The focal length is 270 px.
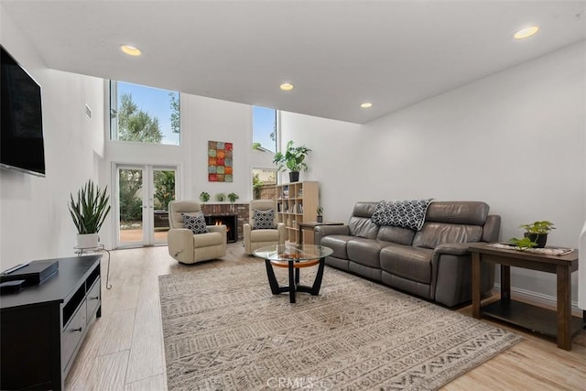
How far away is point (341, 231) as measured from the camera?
4281 mm

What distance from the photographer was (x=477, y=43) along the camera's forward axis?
235 centimetres

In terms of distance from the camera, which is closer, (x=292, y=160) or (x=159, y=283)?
(x=159, y=283)

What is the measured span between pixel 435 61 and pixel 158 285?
3920mm

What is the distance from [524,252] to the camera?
2057 millimetres

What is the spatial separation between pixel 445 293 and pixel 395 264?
21.3 inches

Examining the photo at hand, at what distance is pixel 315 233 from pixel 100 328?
295cm

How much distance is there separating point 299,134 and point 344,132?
1.66 metres

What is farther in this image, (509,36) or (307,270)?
(307,270)

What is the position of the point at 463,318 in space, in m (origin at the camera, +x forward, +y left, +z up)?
(2.29, -1.46, -1.05)

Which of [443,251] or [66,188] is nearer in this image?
[443,251]

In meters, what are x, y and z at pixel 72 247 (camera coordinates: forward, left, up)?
(3.26, 2.67, -0.63)

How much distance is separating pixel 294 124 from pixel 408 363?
601 cm

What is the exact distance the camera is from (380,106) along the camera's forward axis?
13.0ft

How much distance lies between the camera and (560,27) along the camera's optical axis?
85.4 inches

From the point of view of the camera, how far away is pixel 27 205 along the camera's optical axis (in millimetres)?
2049

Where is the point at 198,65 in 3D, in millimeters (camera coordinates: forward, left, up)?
(2660, 937, 1285)

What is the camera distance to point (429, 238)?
3215 millimetres

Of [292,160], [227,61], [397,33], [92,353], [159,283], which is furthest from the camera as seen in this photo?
[292,160]

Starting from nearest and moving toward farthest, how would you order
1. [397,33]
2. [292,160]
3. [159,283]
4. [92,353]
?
[92,353] → [397,33] → [159,283] → [292,160]

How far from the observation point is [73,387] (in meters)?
1.48

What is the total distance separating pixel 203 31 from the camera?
6.92 ft

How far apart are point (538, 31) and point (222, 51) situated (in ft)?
8.76
